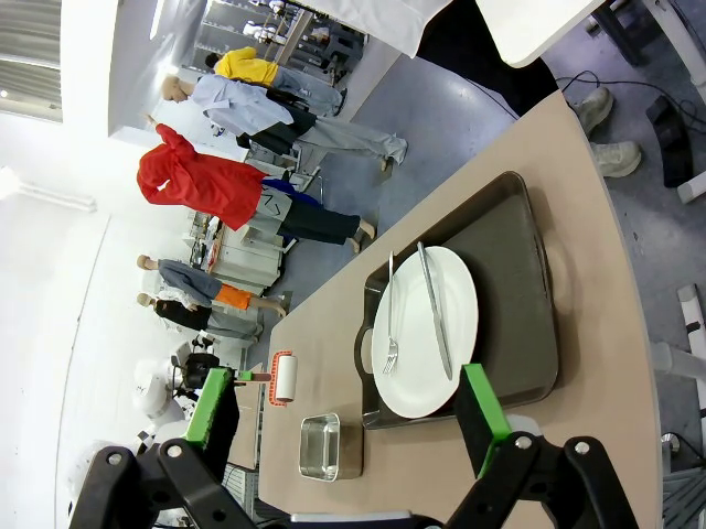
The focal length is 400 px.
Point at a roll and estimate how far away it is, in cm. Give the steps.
Pixel: (285, 385)
Edges: (284, 402), (287, 355)
Size in the image = √((287 - 284)² + (402 - 355)²) = 47 px
Actual size ≈ 10.7 cm
Depth = focal length × actual size / size in the image = 400 × 10.7 / 47 = 91.1 cm
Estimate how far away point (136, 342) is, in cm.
460.8
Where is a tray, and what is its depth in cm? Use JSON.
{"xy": [491, 230], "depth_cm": 52.2}
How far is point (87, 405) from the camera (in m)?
3.91
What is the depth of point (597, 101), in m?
1.18
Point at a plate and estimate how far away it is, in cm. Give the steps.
Pixel: (417, 388)
Edges: (403, 415), (445, 248)
Size in the image = √((445 - 403)² + (415 - 248)²) = 172 px
Actual size ≈ 25.2 cm
Depth = focal length × actual size / size in the image = 400 × 25.2 / 172 = 58.6 cm
